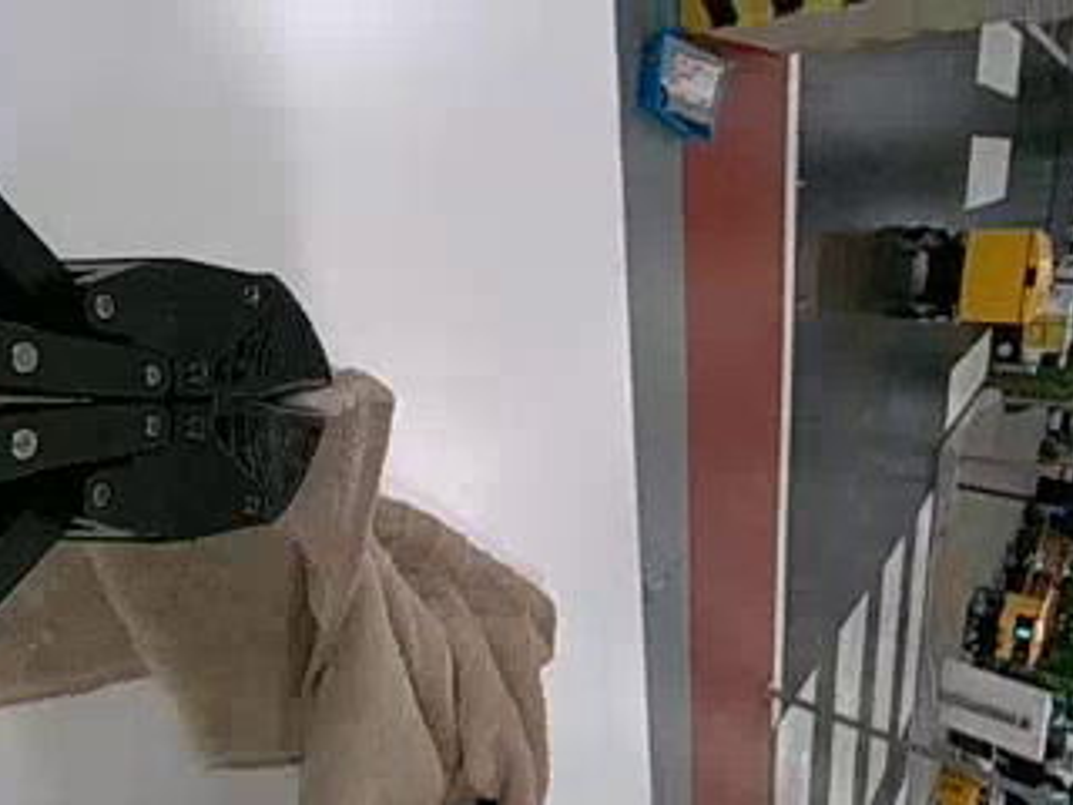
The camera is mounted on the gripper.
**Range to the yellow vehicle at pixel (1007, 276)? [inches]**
159.4

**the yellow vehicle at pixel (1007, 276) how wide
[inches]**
19.8

